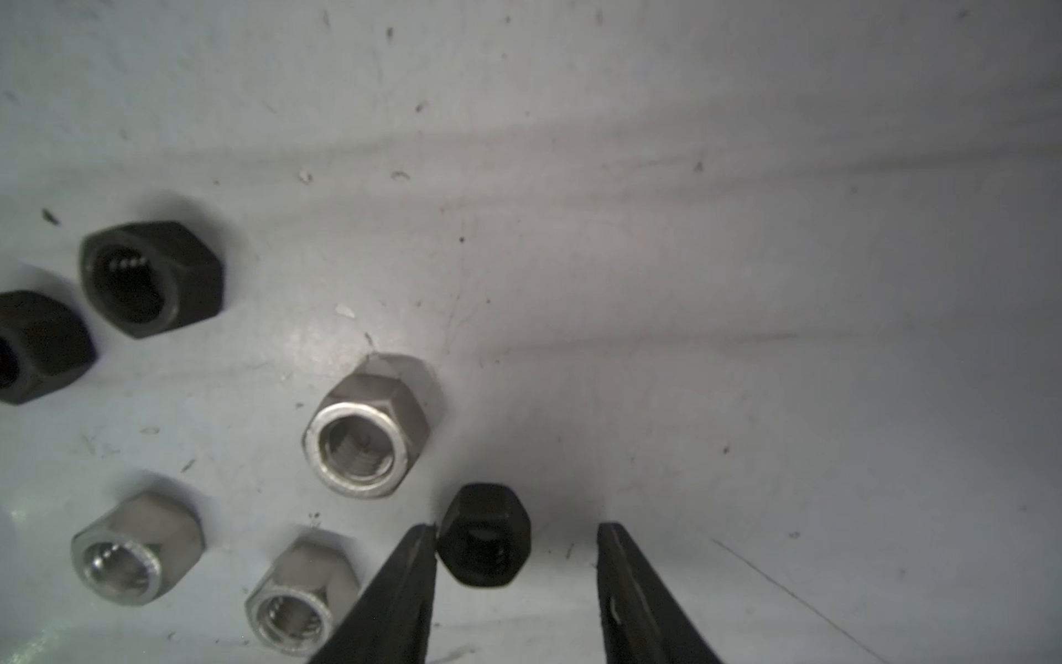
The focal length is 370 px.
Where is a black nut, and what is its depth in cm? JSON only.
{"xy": [485, 534], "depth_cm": 9.0}
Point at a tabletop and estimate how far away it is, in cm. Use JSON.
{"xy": [718, 231], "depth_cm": 7.6}
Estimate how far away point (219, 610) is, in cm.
10.9
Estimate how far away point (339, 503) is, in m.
0.10
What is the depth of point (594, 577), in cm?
10.0
